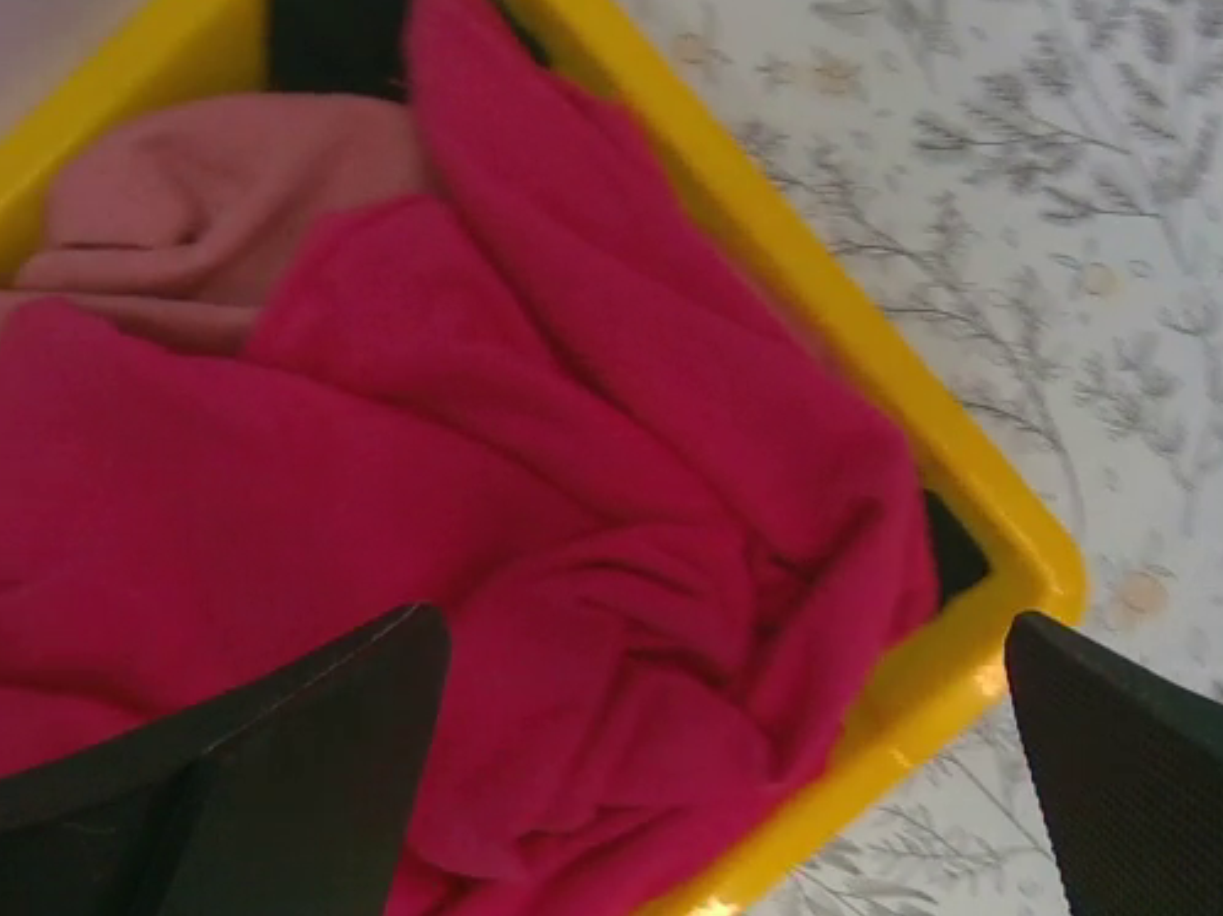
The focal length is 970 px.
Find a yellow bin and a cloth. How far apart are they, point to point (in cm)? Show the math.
Yellow bin: at (197, 42), depth ≈ 21.3 cm
Cloth: at (187, 212), depth ≈ 21.6 cm
Difference in the image plane ≈ 3.7 cm
Depth difference = 21.6 - 21.3 = 0.3 cm
Straight-line distance = √(difference in the image plane² + depth difference²) = √(3.7² + 0.3²) = 3.7 cm
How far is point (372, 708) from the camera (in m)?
0.122
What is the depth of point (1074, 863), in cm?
11.9
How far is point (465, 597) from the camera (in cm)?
20.3
